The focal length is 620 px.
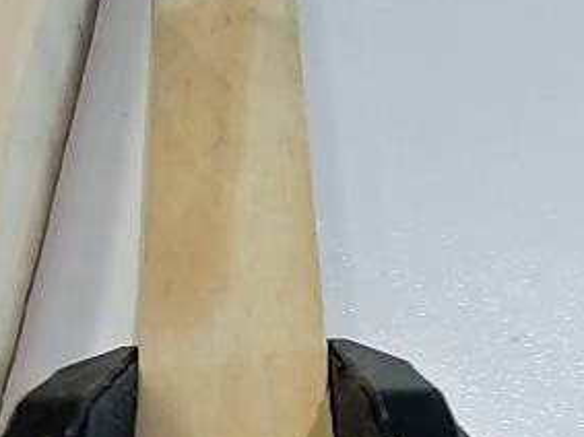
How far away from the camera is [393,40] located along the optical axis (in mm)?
167

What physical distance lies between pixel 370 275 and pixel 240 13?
0.06 metres

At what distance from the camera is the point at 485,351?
12.1cm

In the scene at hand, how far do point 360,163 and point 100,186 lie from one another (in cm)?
5.8

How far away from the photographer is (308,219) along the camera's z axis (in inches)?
4.42

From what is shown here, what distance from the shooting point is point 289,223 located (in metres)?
0.11

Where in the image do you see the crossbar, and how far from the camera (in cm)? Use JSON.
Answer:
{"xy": [230, 139], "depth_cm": 12.3}

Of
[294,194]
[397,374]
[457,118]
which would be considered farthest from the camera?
[457,118]

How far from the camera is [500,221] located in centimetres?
13.7

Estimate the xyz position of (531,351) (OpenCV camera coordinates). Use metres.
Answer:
(0.044, 0.025, 0.121)

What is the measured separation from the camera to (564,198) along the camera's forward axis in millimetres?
141

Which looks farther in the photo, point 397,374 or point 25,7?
point 25,7

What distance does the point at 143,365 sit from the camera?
0.09 metres

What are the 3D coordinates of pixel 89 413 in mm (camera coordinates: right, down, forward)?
(-24, 23, 70)

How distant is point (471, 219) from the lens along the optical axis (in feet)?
0.45

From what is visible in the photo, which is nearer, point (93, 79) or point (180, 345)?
point (180, 345)

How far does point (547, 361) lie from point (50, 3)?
0.12 meters

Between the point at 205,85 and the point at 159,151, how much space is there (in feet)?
0.06
